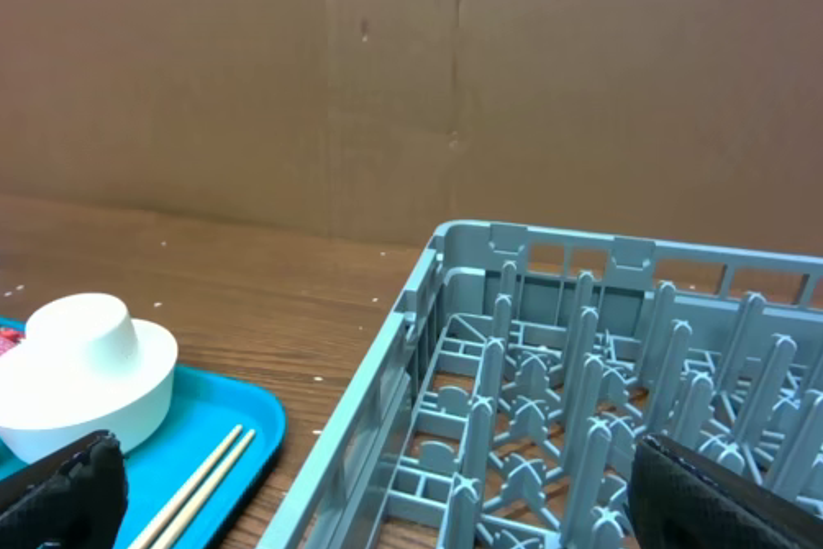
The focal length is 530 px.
> What is the separation between the fingertips and the bowl at (79,382)?
Approx. 11.4 inches
> What is the separation between the fingertips and the teal tray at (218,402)?
Approx. 12.6 inches
